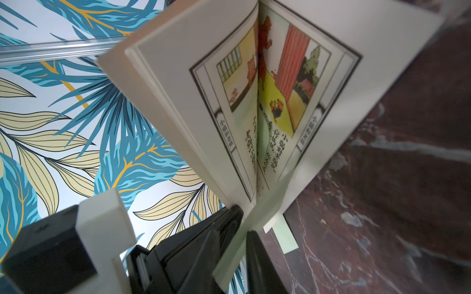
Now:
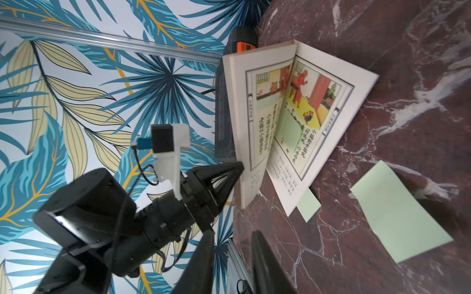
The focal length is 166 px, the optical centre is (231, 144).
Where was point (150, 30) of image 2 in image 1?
[79, 24]
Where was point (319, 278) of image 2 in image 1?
out of view
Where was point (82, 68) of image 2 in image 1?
[24, 92]
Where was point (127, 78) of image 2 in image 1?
[77, 90]
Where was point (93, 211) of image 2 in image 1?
out of view
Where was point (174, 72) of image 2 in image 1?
hidden
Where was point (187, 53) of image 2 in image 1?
hidden
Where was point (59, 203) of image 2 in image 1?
moved
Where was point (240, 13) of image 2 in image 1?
out of view
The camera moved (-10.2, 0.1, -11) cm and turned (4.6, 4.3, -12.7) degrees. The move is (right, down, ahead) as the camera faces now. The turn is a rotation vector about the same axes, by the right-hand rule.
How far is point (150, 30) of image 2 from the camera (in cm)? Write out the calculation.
Same point in image 1: (79, 24)
Lens distortion: small, but non-square pixels can throw off triangulation
Estimated depth: about 56.7 cm
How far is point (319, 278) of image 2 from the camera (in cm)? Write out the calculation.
Same point in image 1: out of view, so can't triangulate
Estimated depth: about 25.3 cm
